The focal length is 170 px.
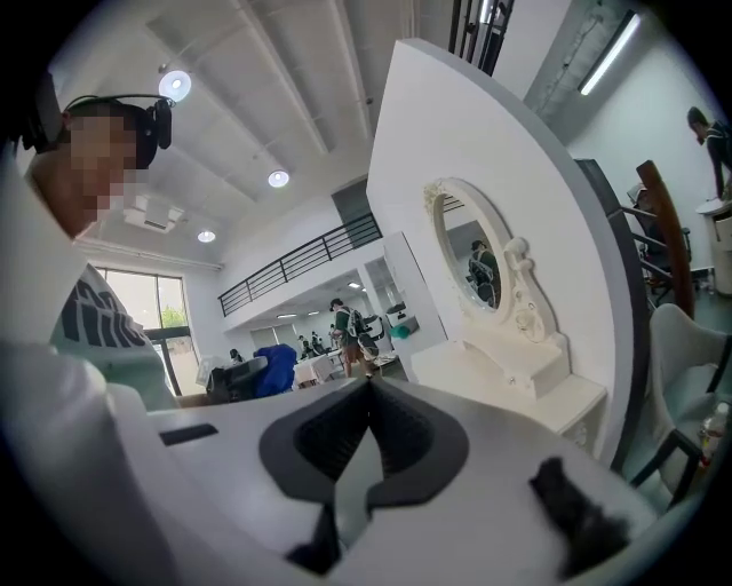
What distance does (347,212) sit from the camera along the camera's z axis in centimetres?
475.7

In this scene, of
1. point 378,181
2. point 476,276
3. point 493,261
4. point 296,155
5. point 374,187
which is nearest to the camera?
point 493,261

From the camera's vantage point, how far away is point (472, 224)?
2.052ft

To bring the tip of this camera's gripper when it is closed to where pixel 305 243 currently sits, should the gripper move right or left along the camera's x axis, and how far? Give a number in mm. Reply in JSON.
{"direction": "left", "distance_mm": 1894}

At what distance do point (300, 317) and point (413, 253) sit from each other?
549.2 centimetres

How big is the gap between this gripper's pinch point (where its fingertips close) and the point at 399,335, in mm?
1932

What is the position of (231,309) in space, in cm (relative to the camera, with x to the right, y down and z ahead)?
(-500.6, 60.6, 530.3)

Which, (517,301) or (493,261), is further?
(493,261)

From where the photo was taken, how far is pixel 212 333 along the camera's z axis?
176.54 inches

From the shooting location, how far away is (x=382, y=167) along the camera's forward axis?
1.537 meters

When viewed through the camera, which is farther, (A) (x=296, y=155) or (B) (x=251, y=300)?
(B) (x=251, y=300)

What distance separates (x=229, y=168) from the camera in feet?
11.185

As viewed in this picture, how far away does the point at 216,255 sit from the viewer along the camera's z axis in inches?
211.61

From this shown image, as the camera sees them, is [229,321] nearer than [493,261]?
No

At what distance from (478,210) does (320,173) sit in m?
5.686

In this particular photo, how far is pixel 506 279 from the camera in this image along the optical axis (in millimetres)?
478

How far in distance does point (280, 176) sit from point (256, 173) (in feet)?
3.519

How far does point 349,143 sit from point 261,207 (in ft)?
11.812

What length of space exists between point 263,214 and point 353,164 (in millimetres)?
3377

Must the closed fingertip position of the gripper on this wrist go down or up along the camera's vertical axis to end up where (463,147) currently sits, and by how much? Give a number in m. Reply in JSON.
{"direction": "up", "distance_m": 0.551}

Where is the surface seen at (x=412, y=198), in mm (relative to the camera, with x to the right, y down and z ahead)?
(322, -710, 1189)

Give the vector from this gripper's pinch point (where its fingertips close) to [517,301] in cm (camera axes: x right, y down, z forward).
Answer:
(48.8, -2.5, 35.5)

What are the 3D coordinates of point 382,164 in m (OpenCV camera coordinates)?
(0.129, -1.273, 1.480)

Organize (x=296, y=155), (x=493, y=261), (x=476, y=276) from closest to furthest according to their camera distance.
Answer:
(x=493, y=261) → (x=476, y=276) → (x=296, y=155)

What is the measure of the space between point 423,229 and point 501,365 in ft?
3.545

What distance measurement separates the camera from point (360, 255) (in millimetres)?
4509

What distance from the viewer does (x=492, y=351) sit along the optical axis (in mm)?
554
